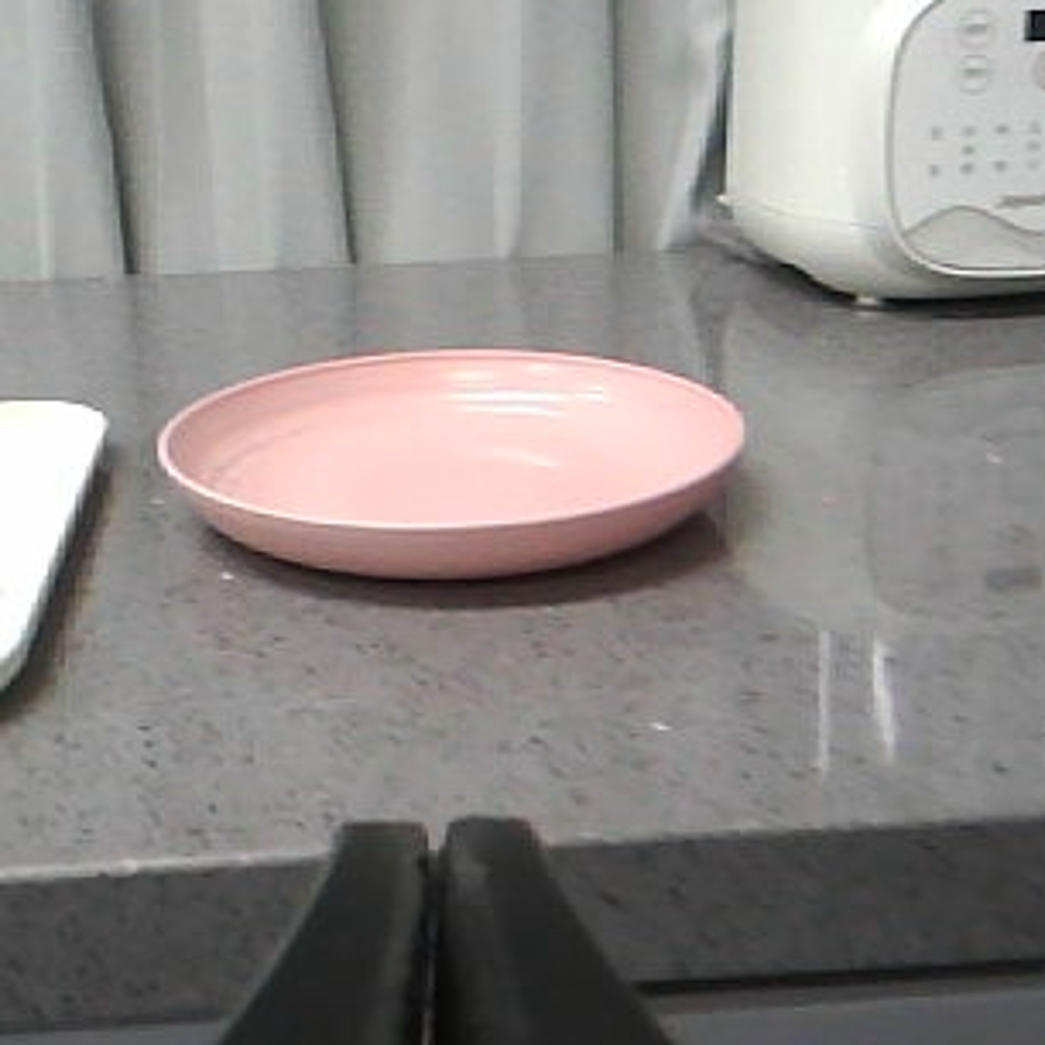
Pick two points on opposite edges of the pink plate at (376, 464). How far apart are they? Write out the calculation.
Real size ≈ 18.8 cm
Opposite edges: (162, 464), (731, 464)
Size in pixels = 731 - 162 = 569 px
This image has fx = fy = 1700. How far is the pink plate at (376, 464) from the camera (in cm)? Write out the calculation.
Depth = focal length * real size / size in pixels = 1700 * 18.8 / 569 = 56.2 cm
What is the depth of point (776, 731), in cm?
42.9
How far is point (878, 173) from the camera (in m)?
0.780
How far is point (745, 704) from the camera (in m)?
0.443
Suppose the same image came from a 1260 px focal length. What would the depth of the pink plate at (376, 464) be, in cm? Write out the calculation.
Depth = focal length * real size / size in pixels = 1260 * 18.8 / 569 = 41.6 cm
